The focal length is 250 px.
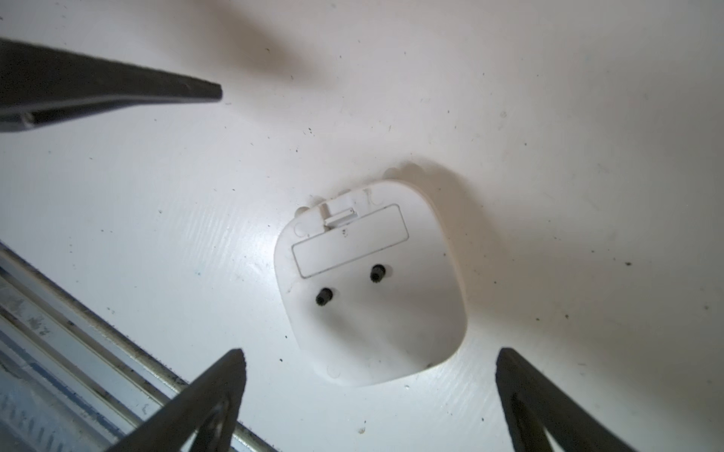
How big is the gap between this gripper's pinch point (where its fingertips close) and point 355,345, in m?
0.032

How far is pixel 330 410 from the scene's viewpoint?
0.169 meters

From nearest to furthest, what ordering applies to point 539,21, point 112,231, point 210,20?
point 539,21, point 210,20, point 112,231

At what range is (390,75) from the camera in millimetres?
153

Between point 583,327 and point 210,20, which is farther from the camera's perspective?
point 210,20

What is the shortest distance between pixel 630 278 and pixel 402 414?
0.151m

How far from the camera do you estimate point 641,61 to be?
0.440ft

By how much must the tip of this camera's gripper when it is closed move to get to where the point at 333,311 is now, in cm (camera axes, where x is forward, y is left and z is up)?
(3.3, 1.7, 0.9)

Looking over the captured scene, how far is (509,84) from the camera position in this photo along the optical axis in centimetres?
14.3

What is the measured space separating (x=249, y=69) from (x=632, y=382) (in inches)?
11.37

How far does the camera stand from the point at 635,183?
13.6 centimetres

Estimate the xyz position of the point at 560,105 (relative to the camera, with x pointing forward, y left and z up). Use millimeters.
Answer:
(140, -108, 61)

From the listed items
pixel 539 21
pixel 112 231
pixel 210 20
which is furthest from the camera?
pixel 112 231

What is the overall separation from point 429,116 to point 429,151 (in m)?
0.019

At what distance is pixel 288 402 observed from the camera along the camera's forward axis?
174mm

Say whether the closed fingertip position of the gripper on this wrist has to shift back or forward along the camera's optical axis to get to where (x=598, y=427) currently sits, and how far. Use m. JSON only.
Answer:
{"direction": "back", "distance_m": 0.033}

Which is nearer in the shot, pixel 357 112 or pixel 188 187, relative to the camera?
pixel 357 112

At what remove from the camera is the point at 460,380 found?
0.156 m

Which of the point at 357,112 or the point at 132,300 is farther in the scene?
the point at 132,300

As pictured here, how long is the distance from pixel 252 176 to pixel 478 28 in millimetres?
161

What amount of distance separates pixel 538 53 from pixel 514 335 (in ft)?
0.495

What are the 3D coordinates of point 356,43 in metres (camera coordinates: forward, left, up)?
(0.155, 0.006, 0.102)

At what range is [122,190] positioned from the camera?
18.7cm

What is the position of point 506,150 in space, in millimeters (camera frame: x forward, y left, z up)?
(145, -81, 39)

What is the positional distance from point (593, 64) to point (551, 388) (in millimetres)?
157

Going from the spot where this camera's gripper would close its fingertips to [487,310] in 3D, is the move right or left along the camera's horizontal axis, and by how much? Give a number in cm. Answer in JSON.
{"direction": "right", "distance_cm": 7.2}

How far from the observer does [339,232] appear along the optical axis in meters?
0.126
